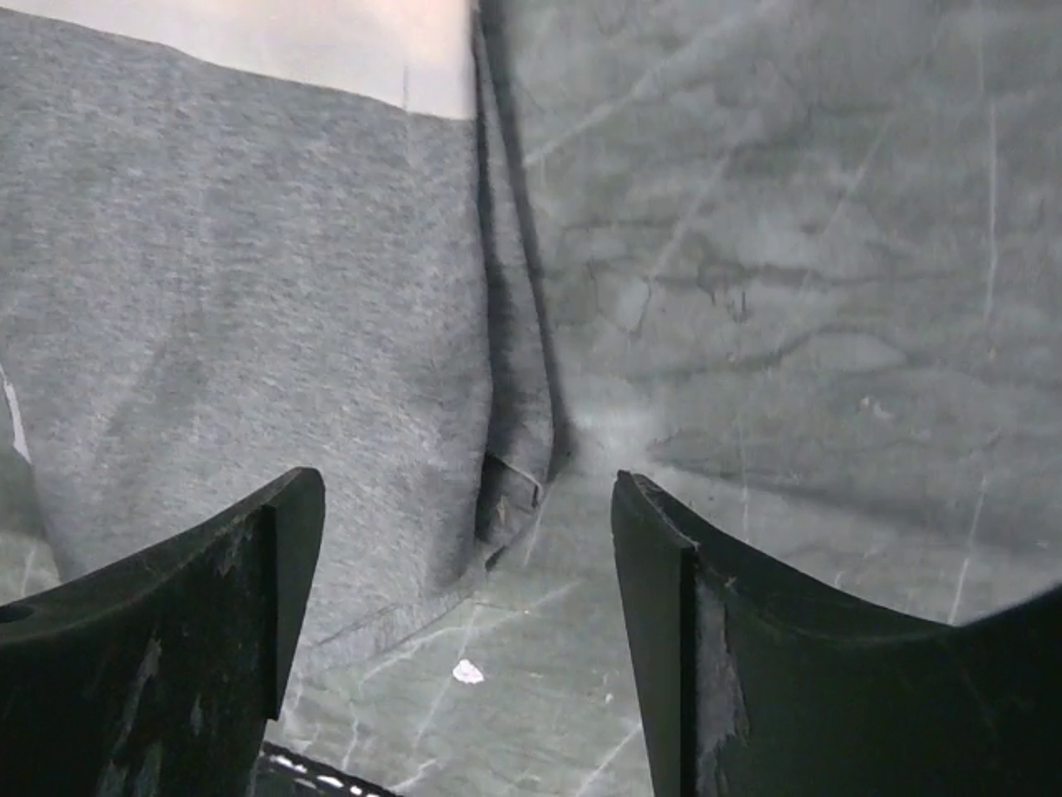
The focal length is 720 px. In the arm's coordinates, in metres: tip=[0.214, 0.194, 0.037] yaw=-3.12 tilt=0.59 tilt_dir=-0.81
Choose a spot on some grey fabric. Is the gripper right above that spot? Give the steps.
Grey fabric: at (251, 319)
Where the gripper would land: (508, 441)
Offset right in the picture ≈ -0.076 m
Offset up in the picture ≈ 0.018 m
Picture right, in the arm's axes = (cos(yaw), sin(yaw)) = (cos(-3.12), sin(-3.12)) = (-1.000, -0.022)
Picture up, in the arm's axes = (-sin(yaw), cos(yaw)) = (0.022, -1.000)
Move = offset right * picture right + offset up * picture up = -0.076 * (-1.000, -0.022) + 0.018 * (0.022, -1.000) = (0.076, -0.016) m
Target = tip + move = (0.214, 0.194) + (0.076, -0.016) = (0.290, 0.178) m
Distance to move = sqrt(0.076^2 + (-0.016)^2) = 0.078 m
Lined up (within 0.02 m)? 0.078 >= 0.02, so no
